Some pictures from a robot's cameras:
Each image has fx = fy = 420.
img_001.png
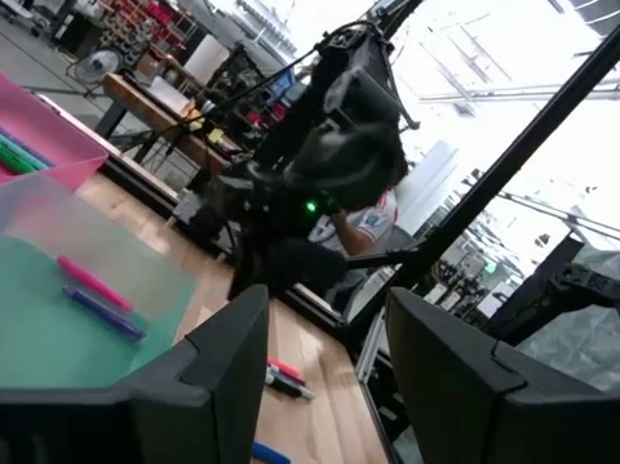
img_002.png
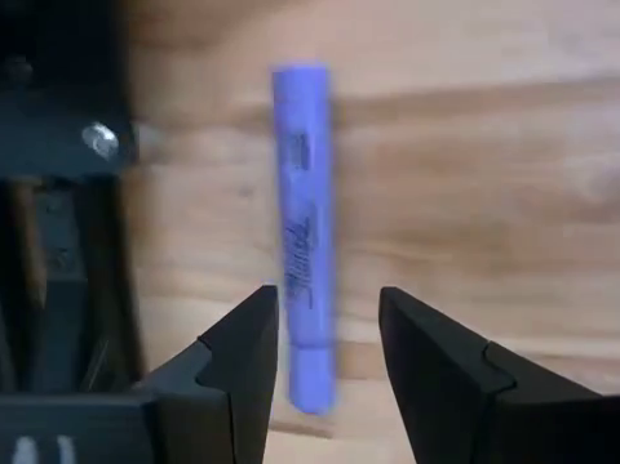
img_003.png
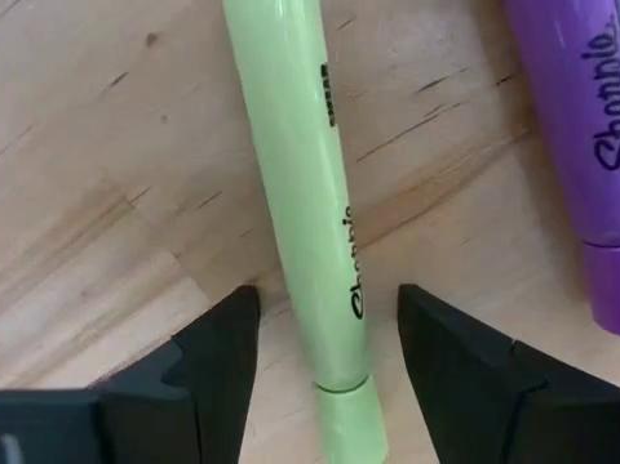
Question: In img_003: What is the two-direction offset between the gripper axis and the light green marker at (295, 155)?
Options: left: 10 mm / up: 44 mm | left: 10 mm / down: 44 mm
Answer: left: 10 mm / up: 44 mm

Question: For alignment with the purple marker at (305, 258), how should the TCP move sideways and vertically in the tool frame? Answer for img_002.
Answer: Left: 8 mm / up: 1 mm.

